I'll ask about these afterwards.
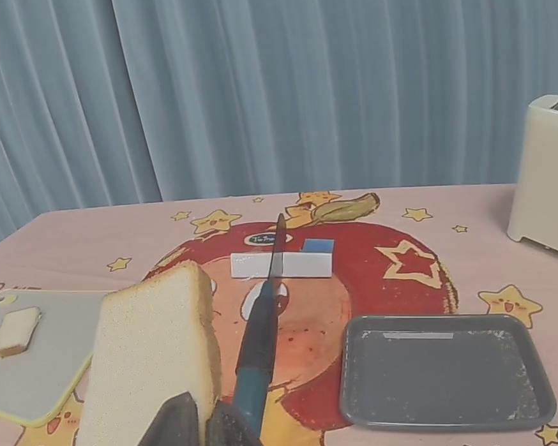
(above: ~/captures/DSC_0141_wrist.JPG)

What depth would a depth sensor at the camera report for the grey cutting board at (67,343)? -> about 30.0 cm
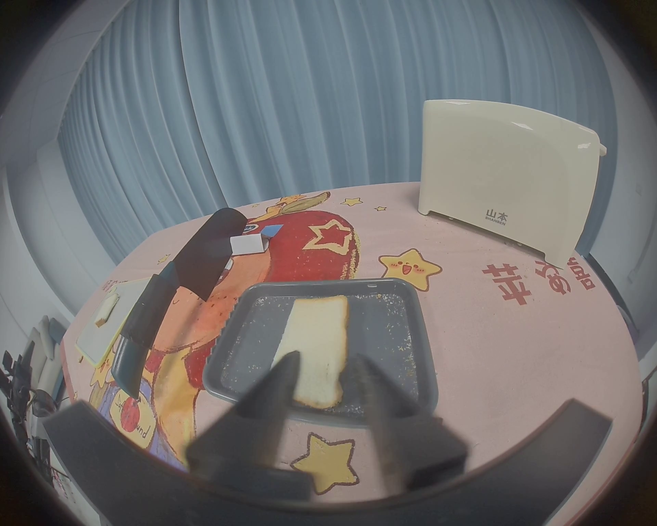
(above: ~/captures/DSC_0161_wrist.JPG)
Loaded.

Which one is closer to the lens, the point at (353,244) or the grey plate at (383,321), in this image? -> the grey plate at (383,321)
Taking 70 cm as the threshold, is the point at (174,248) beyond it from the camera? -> no
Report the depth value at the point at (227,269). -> about 22.9 cm
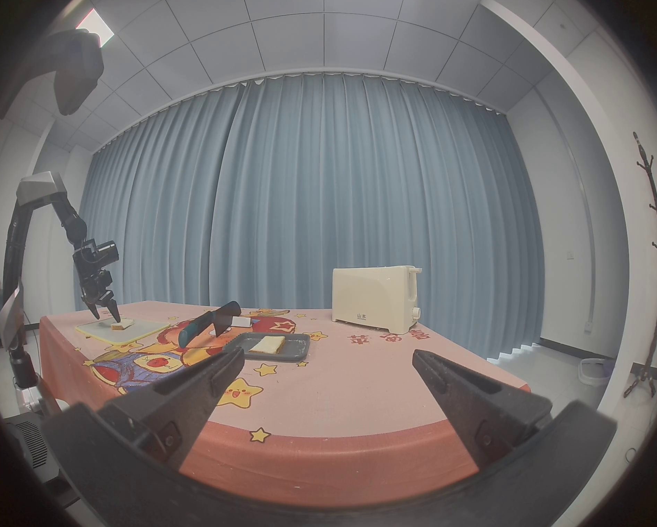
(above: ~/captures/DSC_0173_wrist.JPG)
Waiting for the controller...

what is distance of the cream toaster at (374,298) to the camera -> about 43.4 cm
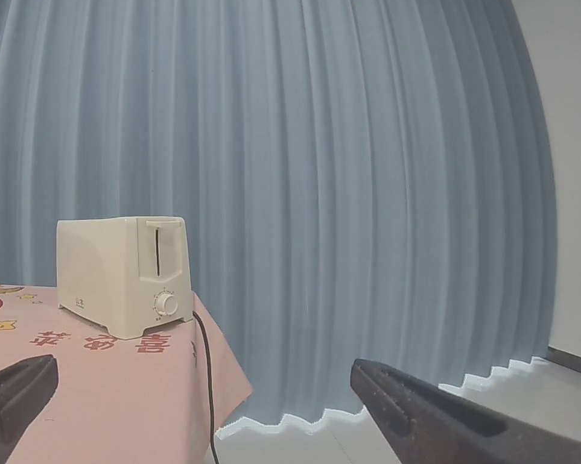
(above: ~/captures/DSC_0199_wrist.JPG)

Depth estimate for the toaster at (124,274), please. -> about 35.4 cm
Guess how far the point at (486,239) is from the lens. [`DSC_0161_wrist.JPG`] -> about 17.5 cm
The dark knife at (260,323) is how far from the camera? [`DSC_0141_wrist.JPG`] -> about 23.2 cm
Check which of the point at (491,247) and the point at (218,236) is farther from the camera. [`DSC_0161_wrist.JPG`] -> the point at (218,236)
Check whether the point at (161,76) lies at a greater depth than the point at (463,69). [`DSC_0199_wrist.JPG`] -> no
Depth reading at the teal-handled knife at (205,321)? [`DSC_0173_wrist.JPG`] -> about 31.1 cm
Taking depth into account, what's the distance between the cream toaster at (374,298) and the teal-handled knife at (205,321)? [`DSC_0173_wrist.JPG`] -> about 38.4 cm
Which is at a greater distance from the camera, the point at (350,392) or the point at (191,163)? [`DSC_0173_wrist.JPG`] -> the point at (191,163)
